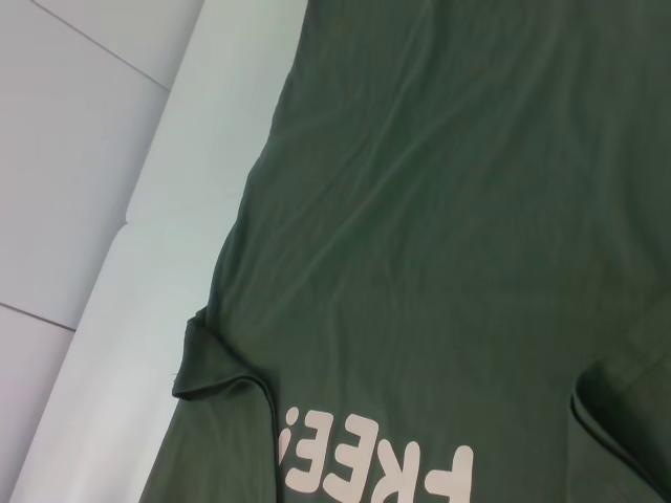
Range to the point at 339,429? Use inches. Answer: 16.8 in
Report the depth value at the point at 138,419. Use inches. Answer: 24.8 in
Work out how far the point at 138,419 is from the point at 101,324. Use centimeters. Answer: 20.5 cm
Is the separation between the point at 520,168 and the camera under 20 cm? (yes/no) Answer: no
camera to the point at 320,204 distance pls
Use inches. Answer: 21.6 in
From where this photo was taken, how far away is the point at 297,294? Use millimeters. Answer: 519 mm
